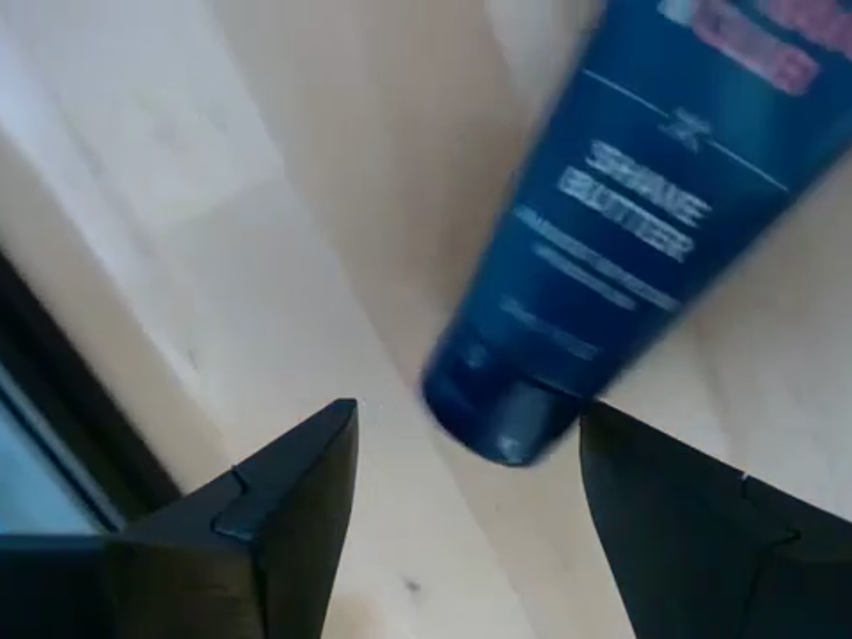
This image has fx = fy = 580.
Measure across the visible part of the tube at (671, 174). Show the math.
True size ≈ 3.1 cm
Endpoints: (574, 74), (744, 249)
Apparent size = √((744 - 574)² + (249 - 74)²) = 244 px
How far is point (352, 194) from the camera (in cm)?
11.1
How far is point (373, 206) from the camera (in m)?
0.11
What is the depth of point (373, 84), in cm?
9.9
